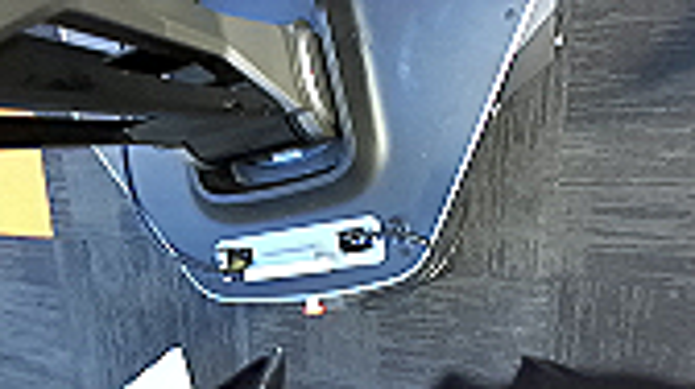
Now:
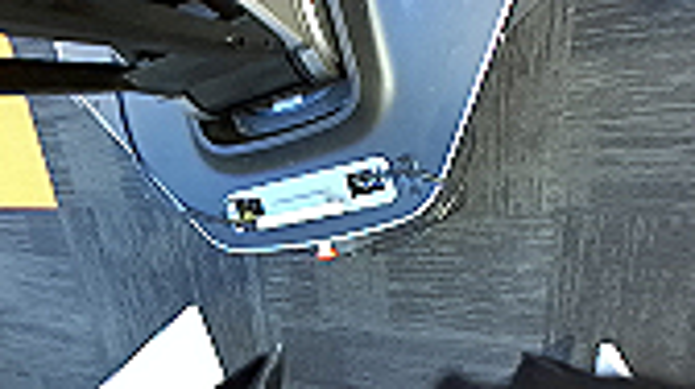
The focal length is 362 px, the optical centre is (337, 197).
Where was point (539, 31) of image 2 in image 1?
[535, 100]
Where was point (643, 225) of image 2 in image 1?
[640, 296]
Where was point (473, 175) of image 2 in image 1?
[469, 234]
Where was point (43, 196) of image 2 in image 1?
[40, 225]
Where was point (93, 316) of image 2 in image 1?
[73, 352]
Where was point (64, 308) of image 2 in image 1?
[45, 340]
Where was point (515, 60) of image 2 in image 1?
[511, 125]
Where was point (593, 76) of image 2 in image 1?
[588, 146]
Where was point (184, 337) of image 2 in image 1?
[166, 379]
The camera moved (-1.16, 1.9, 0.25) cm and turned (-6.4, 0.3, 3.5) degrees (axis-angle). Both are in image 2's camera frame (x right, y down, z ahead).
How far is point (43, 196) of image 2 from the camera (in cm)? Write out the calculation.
Same point in image 1: (40, 225)
Lens distortion: small
Without the rotation = (40, 225) rotated by (6.4, -0.3, -3.5) degrees = (39, 203)
Shift in y = 203 − 196 = 7 px, too small to triangulate
Depth by eye ≈ 97.9 cm
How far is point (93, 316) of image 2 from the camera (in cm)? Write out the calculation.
Same point in image 1: (73, 352)
Lens distortion: small
Without the rotation = (73, 352) rotated by (6.4, -0.3, -3.5) degrees = (90, 322)
Shift in y = 322 − 316 = 6 px, too small to triangulate
Depth by eye ≈ 106.3 cm
